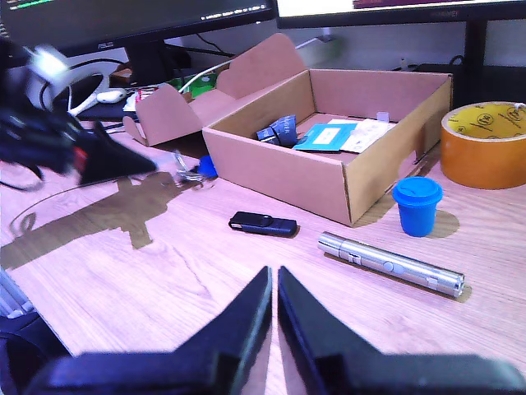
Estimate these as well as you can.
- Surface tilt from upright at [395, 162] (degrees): 0 degrees
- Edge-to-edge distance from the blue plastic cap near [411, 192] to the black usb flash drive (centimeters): 8.9 centimeters
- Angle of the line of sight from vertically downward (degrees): 56 degrees
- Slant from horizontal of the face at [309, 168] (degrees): 89 degrees
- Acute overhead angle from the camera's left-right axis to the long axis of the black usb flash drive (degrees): 28 degrees
